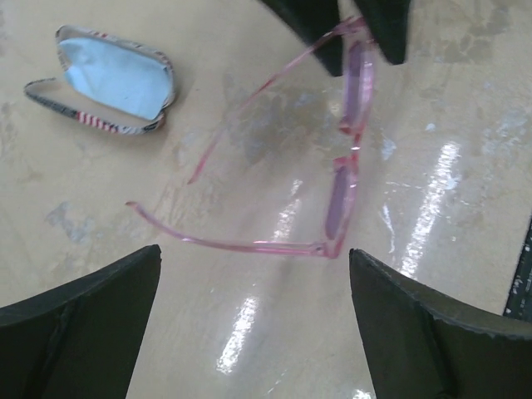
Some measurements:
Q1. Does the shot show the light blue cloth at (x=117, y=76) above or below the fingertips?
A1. above

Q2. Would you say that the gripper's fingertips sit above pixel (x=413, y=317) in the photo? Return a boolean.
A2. true

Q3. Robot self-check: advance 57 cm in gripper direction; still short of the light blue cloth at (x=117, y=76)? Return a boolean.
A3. false

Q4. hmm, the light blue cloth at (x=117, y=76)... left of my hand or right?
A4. left

